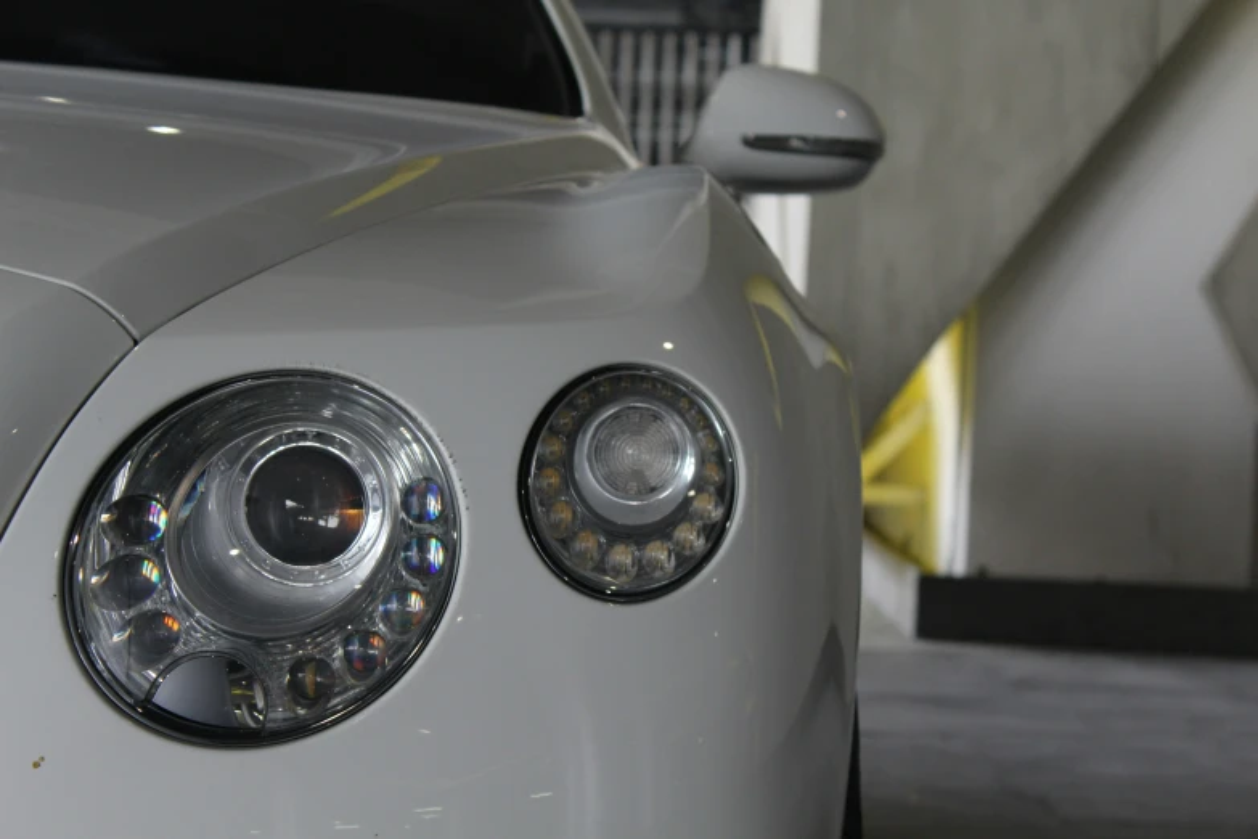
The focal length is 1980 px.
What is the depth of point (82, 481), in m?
1.16
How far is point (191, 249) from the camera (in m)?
1.24
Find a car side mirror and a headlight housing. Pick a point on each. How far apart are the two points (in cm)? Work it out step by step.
Car side mirror: at (784, 132), depth ≈ 197.2 cm
Headlight housing: at (262, 561), depth ≈ 119.6 cm
Gap across the image ≈ 53.0 cm
Depth gap = 197.2 − 119.6 = 77.6 cm
Distance = √(gap across the image² + depth gap²) = √(53.0² + 77.6²) = 94.0 cm
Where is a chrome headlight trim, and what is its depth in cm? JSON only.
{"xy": [183, 489], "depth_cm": 118.8}
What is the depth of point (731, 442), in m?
1.20
